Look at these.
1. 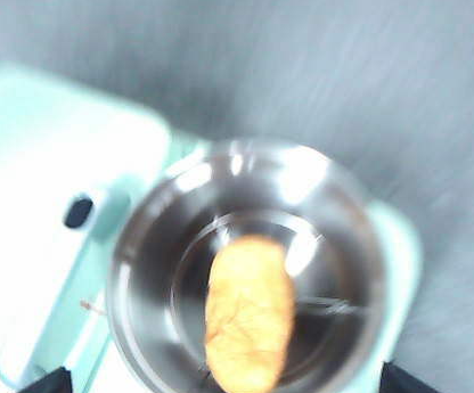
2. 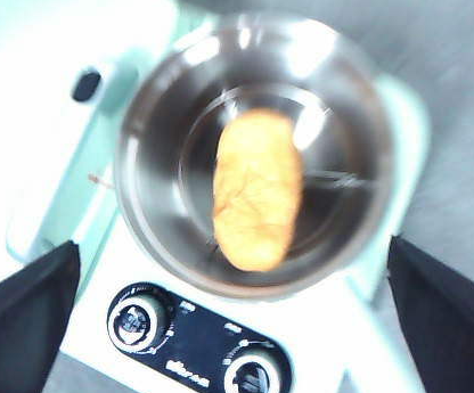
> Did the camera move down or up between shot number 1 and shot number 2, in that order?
down
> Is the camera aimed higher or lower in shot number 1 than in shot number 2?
higher
